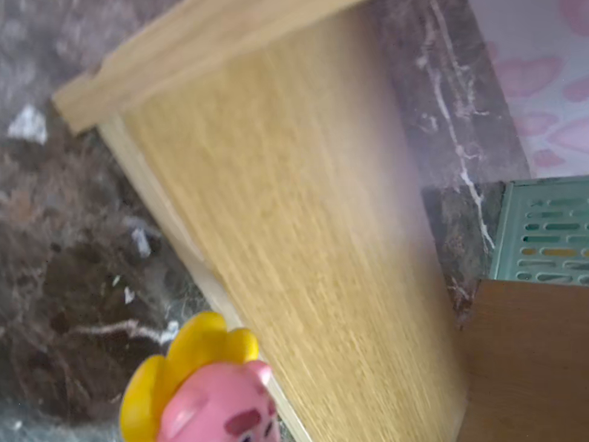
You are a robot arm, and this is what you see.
Would you say the surface at [445, 362] sits under 670 mm away from the camera?
Answer: Yes
What's the camera depth reading for the surface at [213, 145]? No need to be exact. Answer in a sentence.
Answer: In camera coordinates, the surface at [213, 145] has a depth of 130 mm.
The surface at [316, 435] — depth? No need to be exact. Answer in a sentence.
Answer: Along the camera's viewing axis, the surface at [316, 435] is 174 mm out.
please estimate depth for the surface at [507, 273]
No need to be exact. Answer in a sentence.
Answer: Relative to the camera, the surface at [507, 273] sits at a depth of 430 mm.
Does the camera see the surface at [516, 314] from a shorter distance than the surface at [578, 437]?
Answer: No
How far back from the lens is the surface at [470, 336]? No need to be exact. Answer in a sentence.
Answer: The surface at [470, 336] lies at roughly 374 mm from the camera.
Measure the surface at [316, 435] to the surface at [507, 273], straight line. No need to be exact. Answer in a sentence.
Answer: The surface at [316, 435] and the surface at [507, 273] sit about 317 mm from each other.
